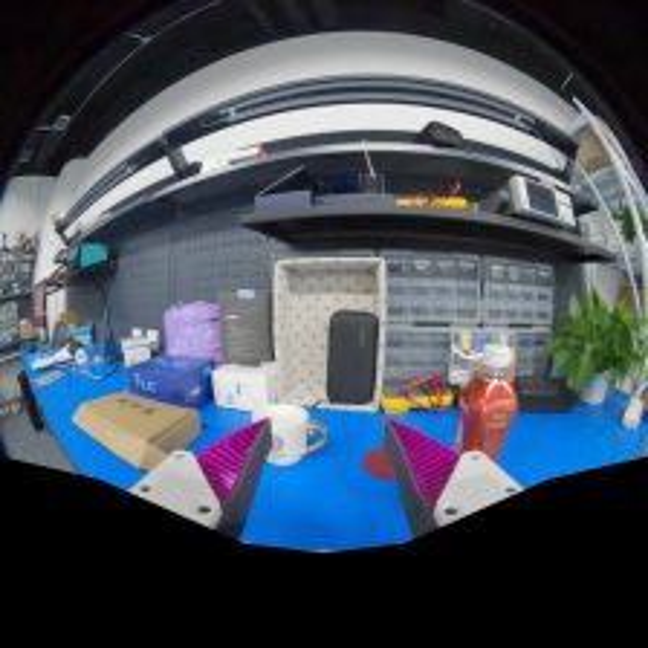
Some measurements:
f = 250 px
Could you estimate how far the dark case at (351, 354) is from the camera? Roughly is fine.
roughly 22 in
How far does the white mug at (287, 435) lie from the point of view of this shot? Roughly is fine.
roughly 13 in
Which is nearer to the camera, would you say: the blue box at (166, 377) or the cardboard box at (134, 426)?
the cardboard box
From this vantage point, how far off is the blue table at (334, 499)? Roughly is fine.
roughly 11 in
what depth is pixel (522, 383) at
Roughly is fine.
roughly 19 in
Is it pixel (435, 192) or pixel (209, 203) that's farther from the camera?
pixel (209, 203)
